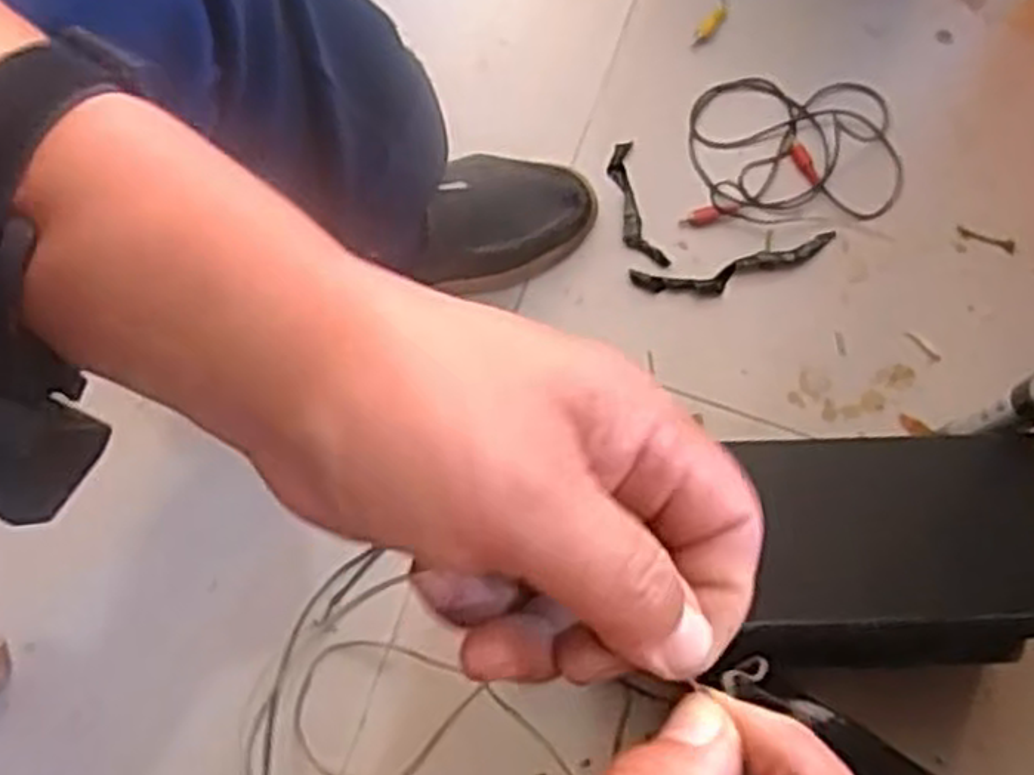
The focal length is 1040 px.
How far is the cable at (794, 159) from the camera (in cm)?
80.3
